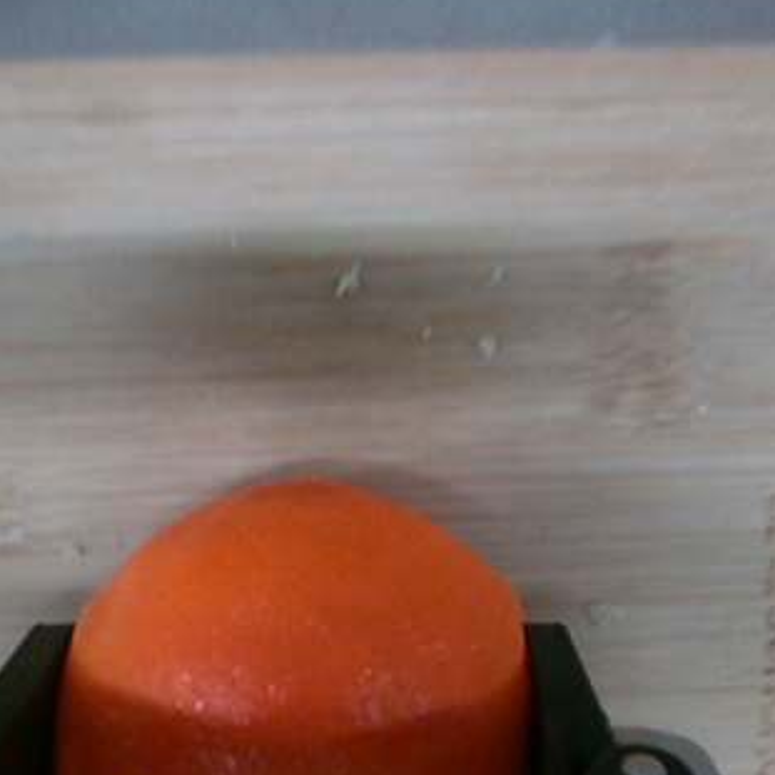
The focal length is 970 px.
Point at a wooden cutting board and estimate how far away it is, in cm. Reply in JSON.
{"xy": [586, 300], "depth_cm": 17.7}
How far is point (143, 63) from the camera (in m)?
0.17
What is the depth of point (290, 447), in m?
0.18
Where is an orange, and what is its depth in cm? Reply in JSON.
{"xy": [297, 671], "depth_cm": 12.4}
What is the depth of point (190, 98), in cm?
16.9
